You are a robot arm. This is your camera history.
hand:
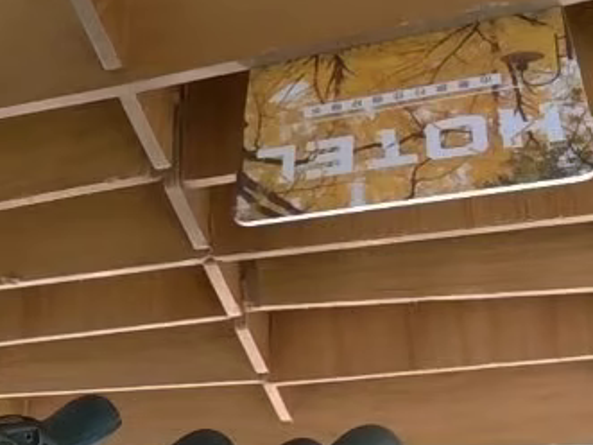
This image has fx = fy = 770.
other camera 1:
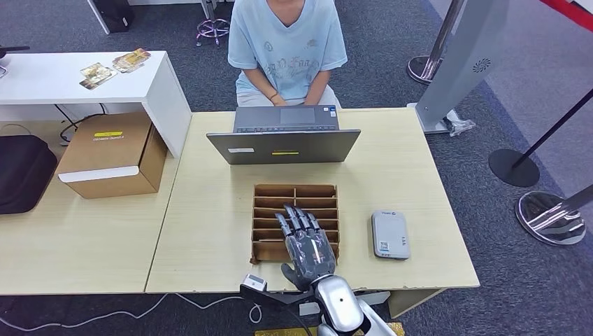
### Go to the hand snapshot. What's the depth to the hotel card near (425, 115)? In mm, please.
119 mm

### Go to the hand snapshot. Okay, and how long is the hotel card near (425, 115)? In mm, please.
52 mm

